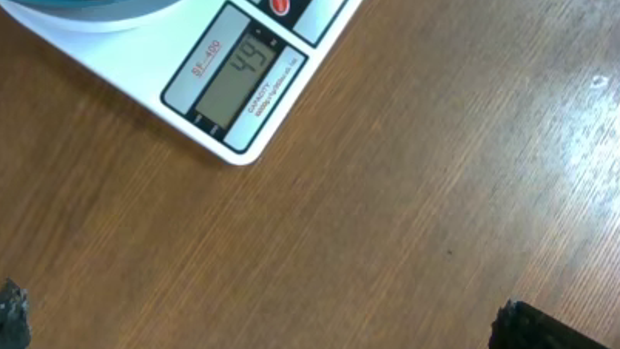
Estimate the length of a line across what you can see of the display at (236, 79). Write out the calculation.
Physical size ≈ 5.1 cm
Edges: (210, 118), (261, 43)
Size in the image = √((261 - 210)² + (118 - 43)²) = 91 px
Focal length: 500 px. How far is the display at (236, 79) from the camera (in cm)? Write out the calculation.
Depth = focal length × physical size / size in the image = 500 × 5.1 / 91 = 28.0 cm
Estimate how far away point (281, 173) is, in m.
0.292
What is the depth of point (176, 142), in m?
0.291
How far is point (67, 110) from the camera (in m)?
0.290
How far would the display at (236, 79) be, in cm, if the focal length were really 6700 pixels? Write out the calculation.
Depth = focal length × physical size / size in the image = 6700 × 5.1 / 91 = 375.5 cm
